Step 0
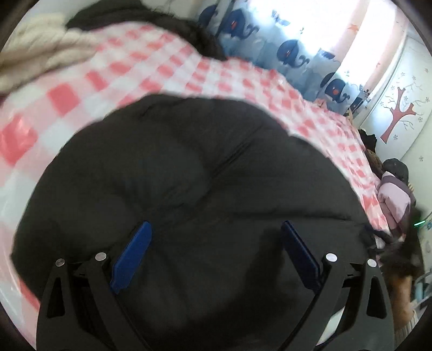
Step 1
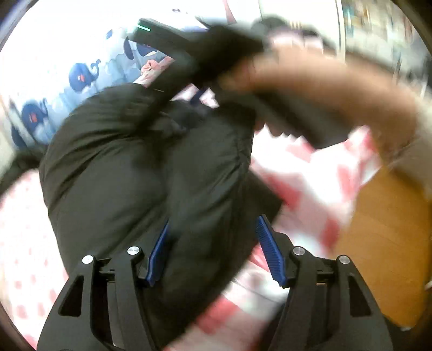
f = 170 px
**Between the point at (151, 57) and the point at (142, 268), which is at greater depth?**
The point at (151, 57)

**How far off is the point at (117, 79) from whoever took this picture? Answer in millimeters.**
Approximately 846 mm

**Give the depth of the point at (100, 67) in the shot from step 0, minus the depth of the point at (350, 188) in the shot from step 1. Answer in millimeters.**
47 mm

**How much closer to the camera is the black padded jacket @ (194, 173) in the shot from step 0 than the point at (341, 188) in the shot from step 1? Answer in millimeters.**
52 mm

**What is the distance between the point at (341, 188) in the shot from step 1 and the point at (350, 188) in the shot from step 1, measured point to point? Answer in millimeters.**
Approximately 19 mm

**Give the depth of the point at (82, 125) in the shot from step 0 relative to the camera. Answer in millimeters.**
Approximately 179 mm

